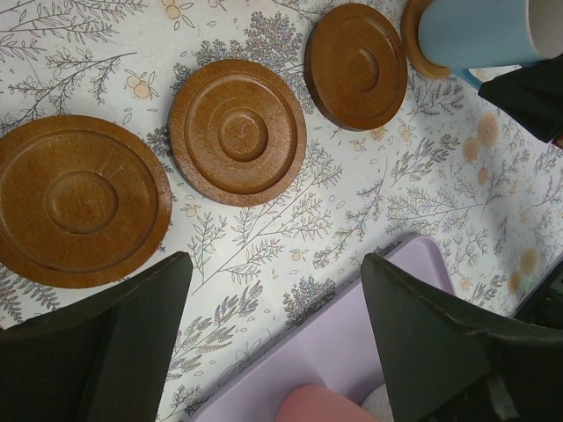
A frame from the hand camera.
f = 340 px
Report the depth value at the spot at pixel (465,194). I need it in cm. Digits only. 39.7
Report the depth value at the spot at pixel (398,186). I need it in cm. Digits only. 34.8
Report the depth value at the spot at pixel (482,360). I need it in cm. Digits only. 6.1
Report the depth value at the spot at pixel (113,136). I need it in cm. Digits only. 21.7
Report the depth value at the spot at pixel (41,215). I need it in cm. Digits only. 20.6
